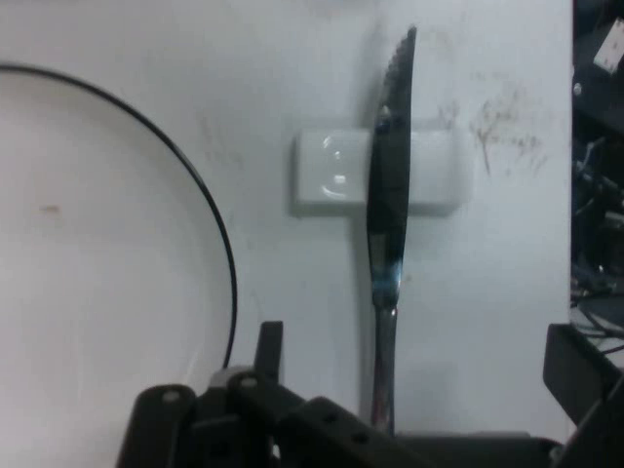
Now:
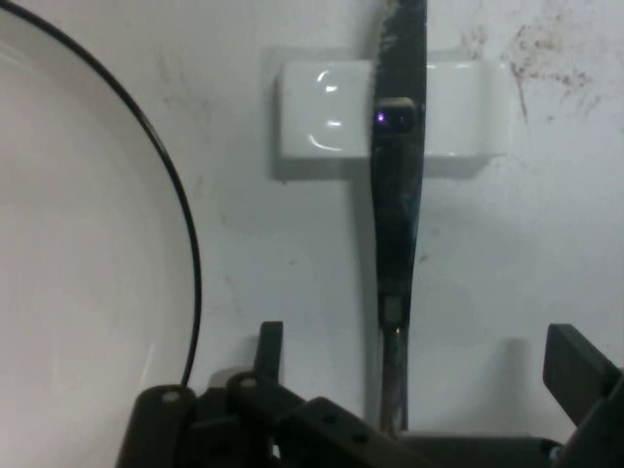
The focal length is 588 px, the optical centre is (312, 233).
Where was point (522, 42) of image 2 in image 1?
[486, 114]
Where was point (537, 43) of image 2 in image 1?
[498, 114]
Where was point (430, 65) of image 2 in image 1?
[413, 132]
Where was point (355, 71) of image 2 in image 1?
[356, 137]
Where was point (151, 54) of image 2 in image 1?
[197, 118]
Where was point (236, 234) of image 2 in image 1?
[260, 259]
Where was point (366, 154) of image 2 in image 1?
[364, 201]
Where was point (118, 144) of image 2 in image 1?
[170, 189]
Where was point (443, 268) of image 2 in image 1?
[423, 288]
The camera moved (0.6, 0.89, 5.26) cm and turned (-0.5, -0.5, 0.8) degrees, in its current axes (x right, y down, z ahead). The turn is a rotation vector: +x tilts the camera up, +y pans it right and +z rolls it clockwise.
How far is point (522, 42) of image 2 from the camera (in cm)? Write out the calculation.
Match in image 1: (486, 114)
Lens distortion: small
With the camera's turn undone = (486, 114) rotated by (0.5, 0.5, -0.8) degrees = (490, 106)
Disparity in y = 106 − 42 = 64 px
Pixels from centre = 106 − 233 = -127 px
Depth = (focal length × move down − pixels from centre × move ahead) / disparity = (588 × 0.89 − (-127) × 5.26) / 64 = (523.32 − (-668.02)) / 64 = 1191.34 / 64 = 18.6 cm
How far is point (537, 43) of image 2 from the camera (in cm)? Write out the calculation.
Match in image 1: (498, 114)
Lens distortion: small
With the camera's turn undone = (498, 114) rotated by (0.5, 0.5, -0.8) degrees = (502, 106)
Disparity in y = 106 − 43 = 63 px
Pixels from centre = 106 − 233 = -127 px
Depth = (focal length × move down − pixels from centre × move ahead) / disparity = (588 × 0.89 − (-127) × 5.26) / 63 = (523.32 − (-668.02)) / 63 = 1191.34 / 63 = 18.9 cm
